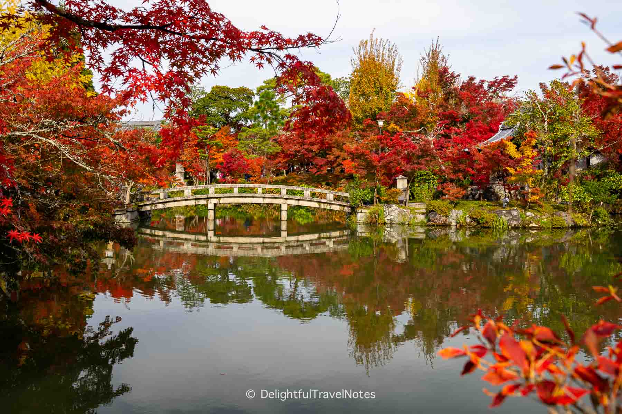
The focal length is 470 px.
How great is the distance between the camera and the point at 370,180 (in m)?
20.8

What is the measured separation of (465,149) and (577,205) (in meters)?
4.94

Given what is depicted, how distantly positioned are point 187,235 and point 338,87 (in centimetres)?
2425

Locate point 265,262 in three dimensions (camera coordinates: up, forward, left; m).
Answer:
(-1.39, 11.71, 1.15)

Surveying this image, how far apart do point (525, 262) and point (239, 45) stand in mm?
9057

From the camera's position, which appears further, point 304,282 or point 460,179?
point 460,179

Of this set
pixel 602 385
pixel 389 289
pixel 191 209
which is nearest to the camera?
pixel 602 385

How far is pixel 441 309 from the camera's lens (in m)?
7.30

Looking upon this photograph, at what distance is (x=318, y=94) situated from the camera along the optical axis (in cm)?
456

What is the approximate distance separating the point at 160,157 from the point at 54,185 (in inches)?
87.1

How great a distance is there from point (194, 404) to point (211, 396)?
199mm

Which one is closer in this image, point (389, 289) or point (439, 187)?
point (389, 289)

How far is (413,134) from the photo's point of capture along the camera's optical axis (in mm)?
24812

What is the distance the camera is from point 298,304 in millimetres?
7773

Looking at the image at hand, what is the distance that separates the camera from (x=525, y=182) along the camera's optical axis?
17.9 meters

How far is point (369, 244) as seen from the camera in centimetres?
1422

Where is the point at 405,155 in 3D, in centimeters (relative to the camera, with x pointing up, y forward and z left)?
(223, 2000, -407)

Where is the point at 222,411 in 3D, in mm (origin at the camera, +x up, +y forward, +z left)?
(-1890, 4301, 815)

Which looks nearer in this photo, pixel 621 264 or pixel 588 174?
pixel 621 264

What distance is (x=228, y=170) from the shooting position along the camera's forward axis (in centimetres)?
2742

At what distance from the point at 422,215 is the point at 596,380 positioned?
18.2 meters

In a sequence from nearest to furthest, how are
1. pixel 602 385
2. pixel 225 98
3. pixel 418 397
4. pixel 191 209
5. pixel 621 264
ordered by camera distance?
pixel 602 385
pixel 418 397
pixel 621 264
pixel 191 209
pixel 225 98

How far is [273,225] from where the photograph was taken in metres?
20.6
